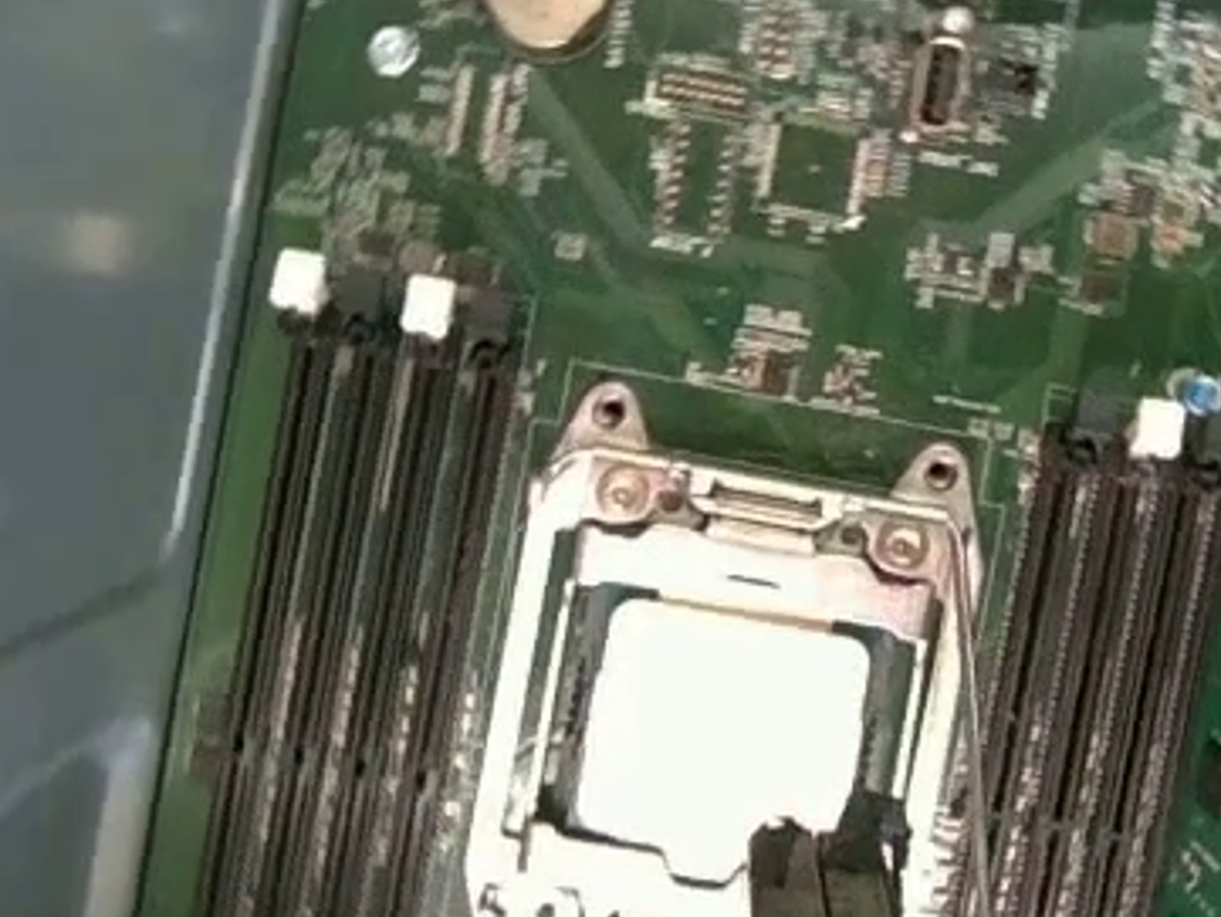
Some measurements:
Input: If this photo were mirrored left to right, would the part of the green board at x=813, y=181 end up on the left half?
Output: yes
Input: If the robot must leave behind whichever item appears nearer the bottom of the photo, which of the socket or the cpu does it take?
Output: the socket
